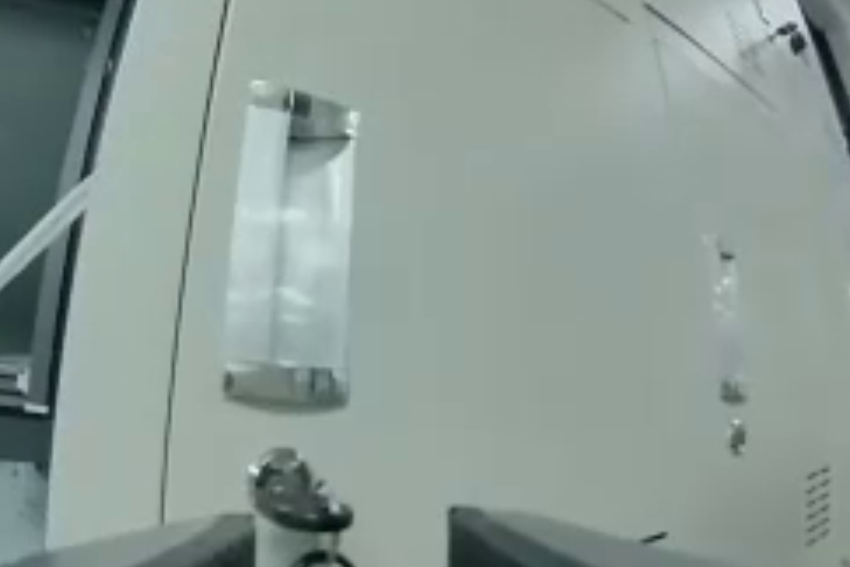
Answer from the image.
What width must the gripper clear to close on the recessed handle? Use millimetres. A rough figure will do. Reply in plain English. It measures about 40 millimeters.
